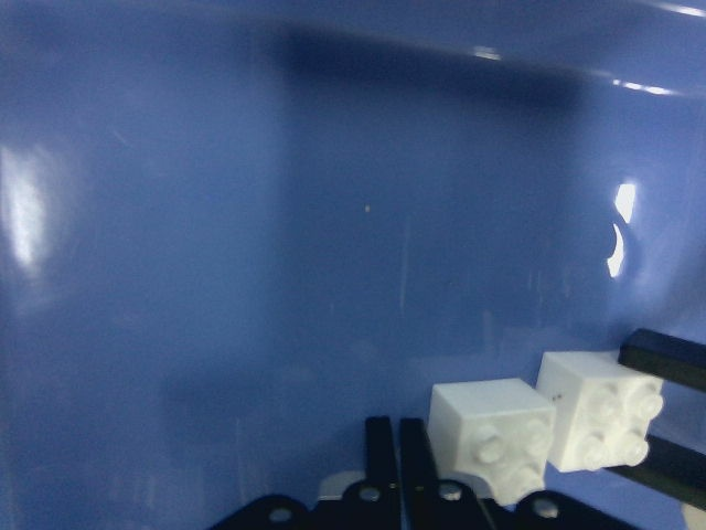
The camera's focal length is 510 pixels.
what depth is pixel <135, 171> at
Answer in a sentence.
Pixel <135, 171> sits 11.7 centimetres from the camera.

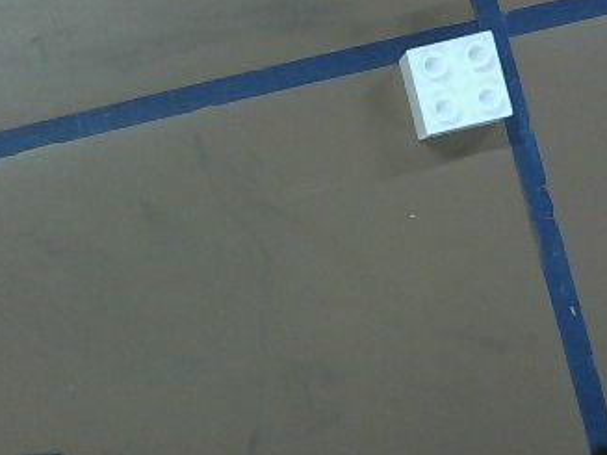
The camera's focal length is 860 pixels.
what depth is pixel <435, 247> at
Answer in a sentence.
Pixel <435, 247> sits 32.6 centimetres from the camera.

